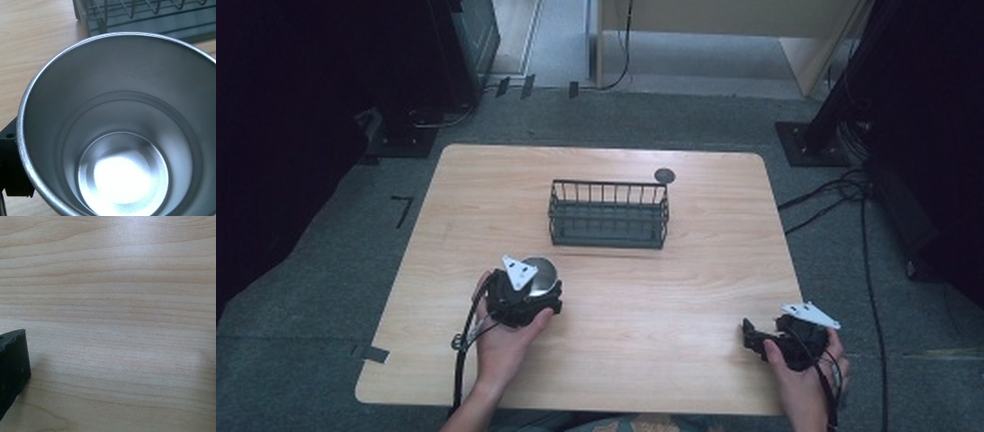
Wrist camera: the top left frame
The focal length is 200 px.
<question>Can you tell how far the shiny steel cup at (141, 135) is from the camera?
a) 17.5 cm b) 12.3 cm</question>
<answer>b</answer>
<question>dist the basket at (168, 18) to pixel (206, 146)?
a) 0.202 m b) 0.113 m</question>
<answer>a</answer>
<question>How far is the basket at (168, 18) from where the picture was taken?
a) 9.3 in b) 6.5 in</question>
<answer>a</answer>
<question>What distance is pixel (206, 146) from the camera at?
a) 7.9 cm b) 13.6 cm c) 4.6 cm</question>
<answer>a</answer>
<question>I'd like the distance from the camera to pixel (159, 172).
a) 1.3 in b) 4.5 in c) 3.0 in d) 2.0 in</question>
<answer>b</answer>
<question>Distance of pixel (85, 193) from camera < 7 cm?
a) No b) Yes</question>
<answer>a</answer>
